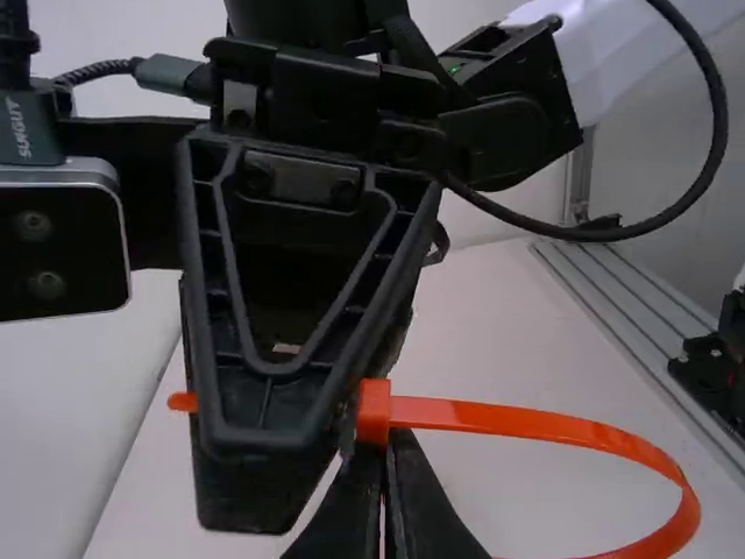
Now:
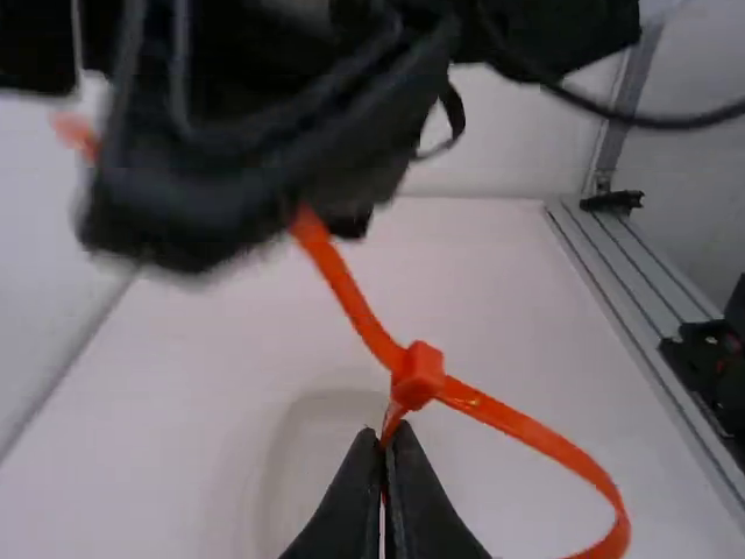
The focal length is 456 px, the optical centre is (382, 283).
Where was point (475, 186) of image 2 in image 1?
[462, 239]
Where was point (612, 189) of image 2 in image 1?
[590, 216]
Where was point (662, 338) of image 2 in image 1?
[670, 359]
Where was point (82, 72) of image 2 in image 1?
moved
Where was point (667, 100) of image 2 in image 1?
[621, 129]
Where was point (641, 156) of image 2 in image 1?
[611, 182]
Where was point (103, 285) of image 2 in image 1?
[129, 409]
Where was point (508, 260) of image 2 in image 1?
[507, 306]
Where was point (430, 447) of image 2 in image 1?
[471, 515]
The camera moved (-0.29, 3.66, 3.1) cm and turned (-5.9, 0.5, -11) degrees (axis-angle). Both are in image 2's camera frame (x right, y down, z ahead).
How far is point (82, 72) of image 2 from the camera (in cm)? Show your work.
Match in image 1: it moved, so can't triangulate
Estimated depth: about 11.9 cm
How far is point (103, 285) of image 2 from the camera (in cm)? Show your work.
Match in image 1: (129, 409)
Lens distortion: small
Without the rotation = (129, 409) rotated by (5.9, -0.5, 11) degrees = (113, 311)
Disparity in y = 311 - 285 = 26 px
Pixels from centre = 311 - 283 = 28 px
Depth = (focal length * move down - pixels from centre * move ahead) / disparity = (456 * 3.66 - 28 * 3.1) / 26 = (1668.96 - 86.8) / 26 = 1582.16 / 26 = 60.9 cm
